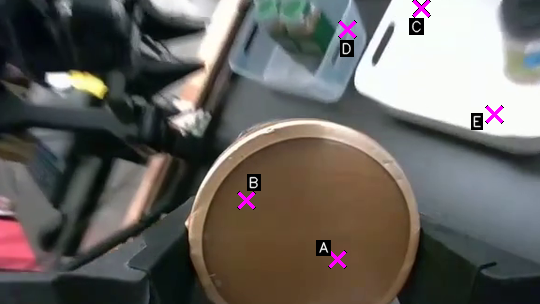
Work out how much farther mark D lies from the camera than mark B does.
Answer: 33.3 cm.
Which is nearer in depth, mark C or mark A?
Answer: Mark A.
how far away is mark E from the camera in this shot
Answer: 32.9 cm.
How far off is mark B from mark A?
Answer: 2.9 cm.
